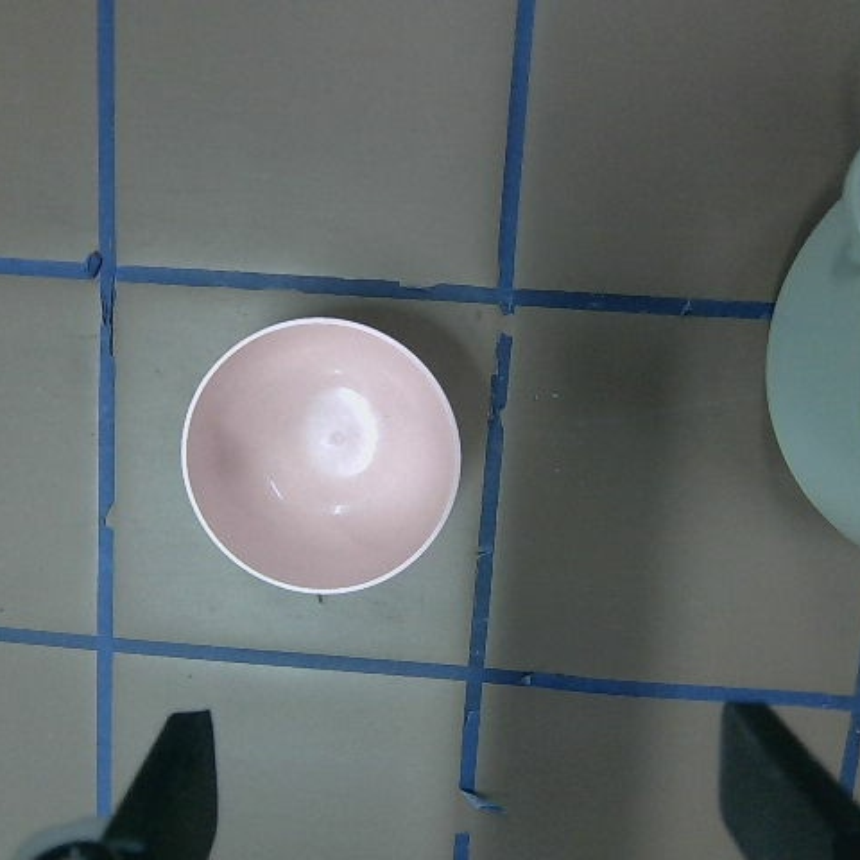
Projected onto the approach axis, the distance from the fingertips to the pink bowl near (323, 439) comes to 34.6 cm.
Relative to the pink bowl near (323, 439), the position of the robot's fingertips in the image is lower.
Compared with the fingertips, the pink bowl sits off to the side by 5.8 cm to the left.
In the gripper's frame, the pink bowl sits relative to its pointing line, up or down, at 1.7 cm up.
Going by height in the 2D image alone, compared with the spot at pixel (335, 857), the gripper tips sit higher.
